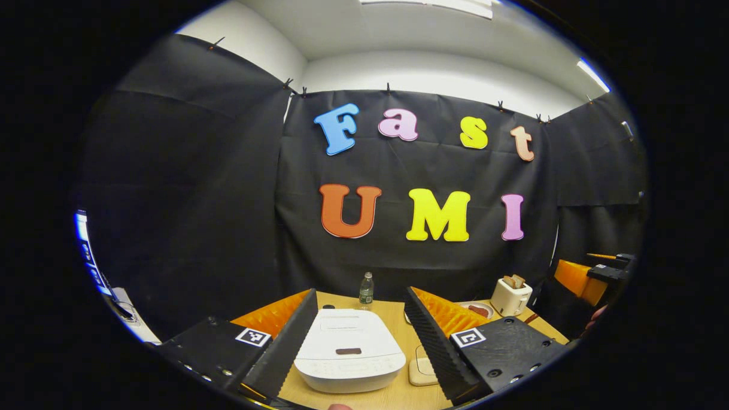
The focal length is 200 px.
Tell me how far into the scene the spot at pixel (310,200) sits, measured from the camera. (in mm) ~1036 millimetres
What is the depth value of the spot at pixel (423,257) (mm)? ~941 millimetres
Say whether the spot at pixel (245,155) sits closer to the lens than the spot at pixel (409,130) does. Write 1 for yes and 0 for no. 1
